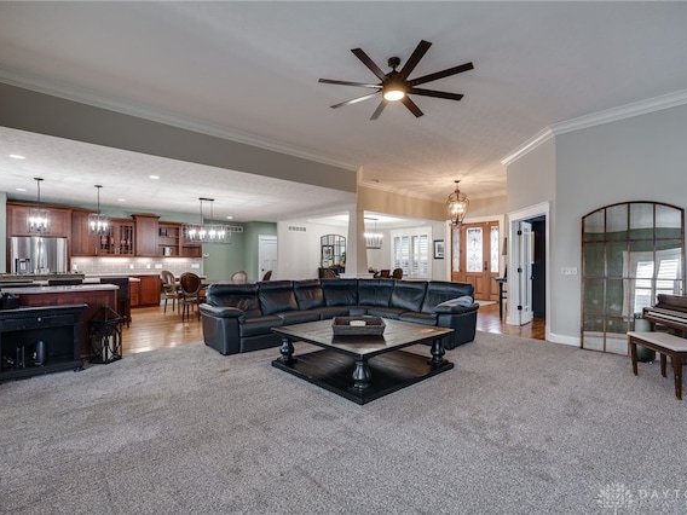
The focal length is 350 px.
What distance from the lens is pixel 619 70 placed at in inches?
141

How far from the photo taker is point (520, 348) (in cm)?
481

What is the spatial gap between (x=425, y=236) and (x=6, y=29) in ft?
36.1

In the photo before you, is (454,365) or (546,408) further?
(454,365)

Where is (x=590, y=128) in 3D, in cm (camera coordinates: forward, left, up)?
(480, -344, 179)

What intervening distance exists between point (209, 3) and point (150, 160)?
271 cm

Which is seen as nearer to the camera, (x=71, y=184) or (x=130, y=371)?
(x=130, y=371)

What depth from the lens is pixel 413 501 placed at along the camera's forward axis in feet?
5.83

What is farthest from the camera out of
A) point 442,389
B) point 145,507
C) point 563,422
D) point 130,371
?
point 130,371

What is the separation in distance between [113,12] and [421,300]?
5154 millimetres

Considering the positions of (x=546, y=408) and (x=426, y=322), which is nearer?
(x=546, y=408)

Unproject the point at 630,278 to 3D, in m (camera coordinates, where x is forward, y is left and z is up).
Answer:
(4.52, -3.76, -0.28)

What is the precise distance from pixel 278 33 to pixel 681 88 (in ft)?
15.0

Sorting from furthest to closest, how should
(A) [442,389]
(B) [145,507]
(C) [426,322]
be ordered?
(C) [426,322]
(A) [442,389]
(B) [145,507]

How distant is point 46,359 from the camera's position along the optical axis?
384 cm

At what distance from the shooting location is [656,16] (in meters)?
2.76

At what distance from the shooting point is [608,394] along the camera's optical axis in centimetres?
318

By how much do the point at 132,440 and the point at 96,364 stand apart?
2.32 metres

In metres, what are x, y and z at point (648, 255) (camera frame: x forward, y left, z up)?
(4.38, -3.88, 0.02)

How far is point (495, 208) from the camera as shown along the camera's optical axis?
32.0 feet

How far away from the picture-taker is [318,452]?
2225mm

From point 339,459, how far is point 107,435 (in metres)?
1.68

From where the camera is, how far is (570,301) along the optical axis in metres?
5.03
